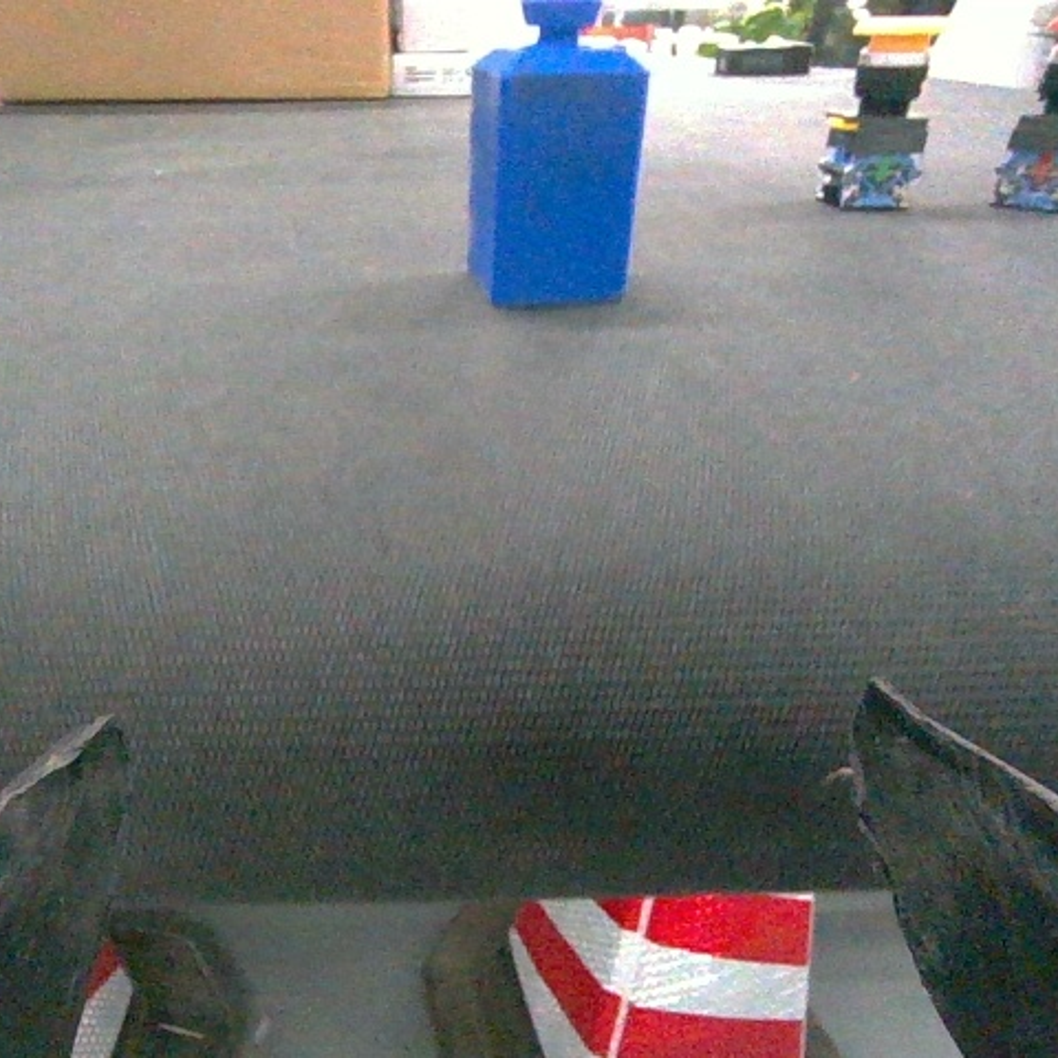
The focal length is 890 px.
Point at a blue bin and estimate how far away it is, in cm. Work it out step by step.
Pixel: (558, 109)
Edges: (473, 151), (640, 155)
Size in the image = sqrt((640 - 473)^2 + (155 - 151)^2) = 167 px
Physical size ≈ 5.3 cm
Distance from the camera = focal length * physical size / size in the image = 890 * 5.3 / 167 = 28.2 cm
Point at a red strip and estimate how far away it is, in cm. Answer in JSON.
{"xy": [730, 926], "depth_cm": 61.7}
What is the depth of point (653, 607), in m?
0.16
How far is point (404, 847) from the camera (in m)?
0.16
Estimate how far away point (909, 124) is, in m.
0.39
